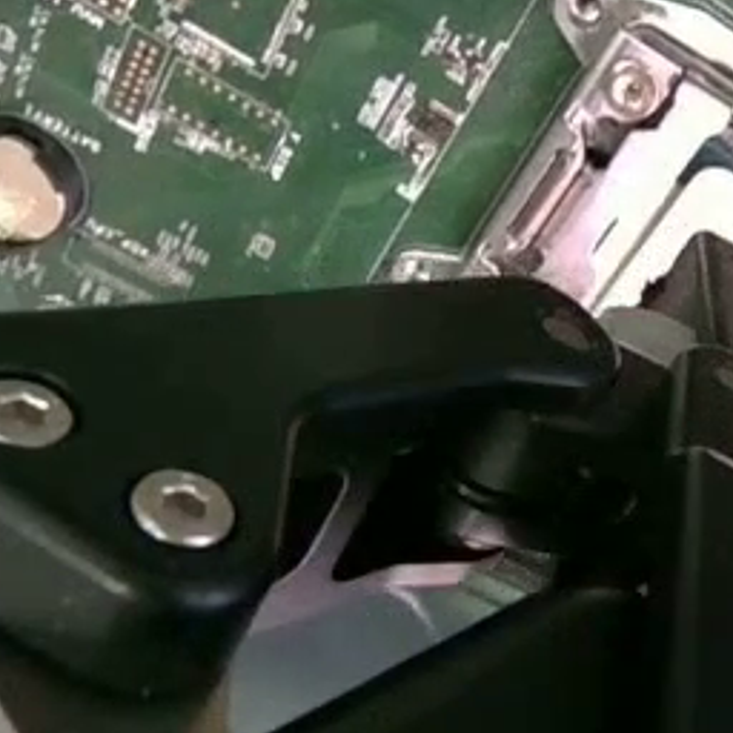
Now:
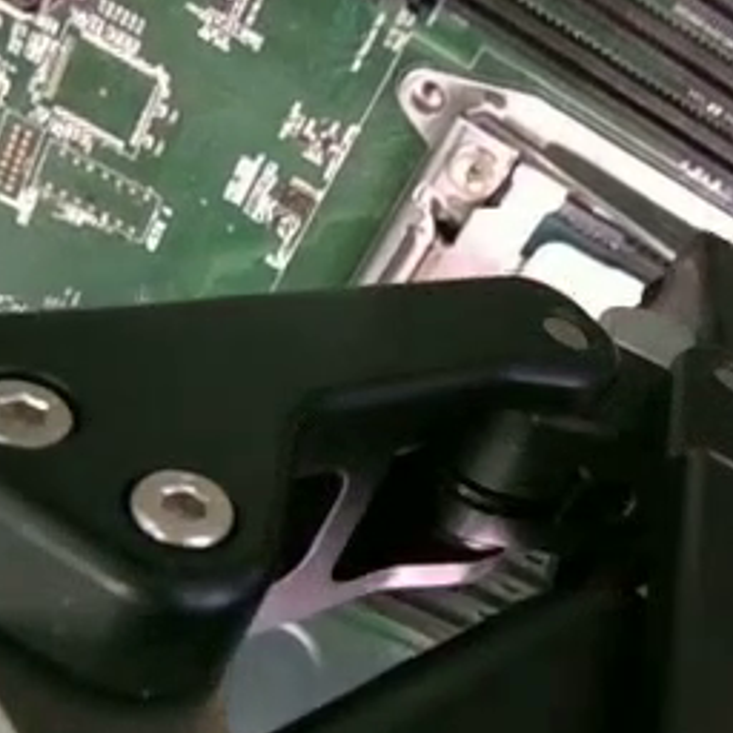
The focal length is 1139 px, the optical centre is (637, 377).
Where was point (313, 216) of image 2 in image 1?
[451, 141]
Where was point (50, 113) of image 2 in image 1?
[178, 28]
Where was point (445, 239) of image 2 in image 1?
[595, 165]
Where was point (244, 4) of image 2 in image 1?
out of view
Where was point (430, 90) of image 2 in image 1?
[586, 2]
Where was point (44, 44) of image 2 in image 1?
out of view
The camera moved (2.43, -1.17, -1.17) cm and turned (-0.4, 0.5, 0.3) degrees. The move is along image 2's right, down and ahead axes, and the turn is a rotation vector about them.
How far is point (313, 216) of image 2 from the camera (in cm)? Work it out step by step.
In image 1: (451, 141)
Lens distortion: small
Corrected for the turn = (451, 141) rotated by (0.4, -0.5, -0.3) degrees = (439, 133)
Parallax in x = 439 − 313 = 126 px
Pixels from centre = 439 − 637 = -198 px
Depth = (focal length × move right − pixels from centre × move ahead) / parallax = (1139 × 2.43 − (-198) × (-1.17)) / 126 = (2767.77 − 231.66) / 126 = 2536.11 / 126 = 20.1 cm
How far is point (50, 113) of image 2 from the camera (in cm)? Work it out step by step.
In image 1: (178, 28)
Lens distortion: too large to triangulate
Depth by eye ≈ 19.1 cm
